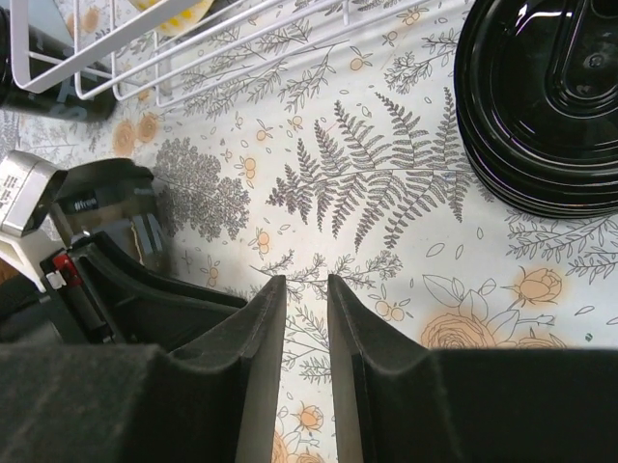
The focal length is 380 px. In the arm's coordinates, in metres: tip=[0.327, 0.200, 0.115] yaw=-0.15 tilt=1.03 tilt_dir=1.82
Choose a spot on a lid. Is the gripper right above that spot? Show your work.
Lid: at (106, 173)
Spot straight below the gripper: (397, 272)
Gap right in the picture ≈ -0.213 m
Gap up in the picture ≈ 0.074 m
Picture right, in the arm's axes = (cos(yaw), sin(yaw)) = (cos(-0.15), sin(-0.15)) = (0.989, -0.149)
Picture up, in the arm's axes = (-sin(yaw), cos(yaw)) = (0.149, 0.989)
Move = gap right * picture right + gap up * picture up = -0.213 * (0.989, -0.149) + 0.074 * (0.149, 0.989) = (-0.200, 0.105) m
New position = tip + move = (0.327, 0.200) + (-0.200, 0.105) = (0.127, 0.305) m
Length of the move = sqrt((-0.200)^2 + 0.105^2) = 0.226 m
Lined up (within 0.02 m)? 0.226 >= 0.02, so no
